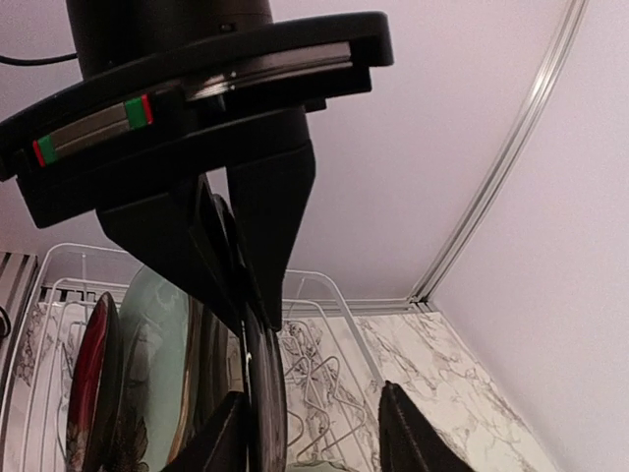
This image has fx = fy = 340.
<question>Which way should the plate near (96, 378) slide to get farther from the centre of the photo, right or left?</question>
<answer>left</answer>
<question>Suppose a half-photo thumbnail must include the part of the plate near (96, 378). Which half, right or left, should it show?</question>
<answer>left</answer>
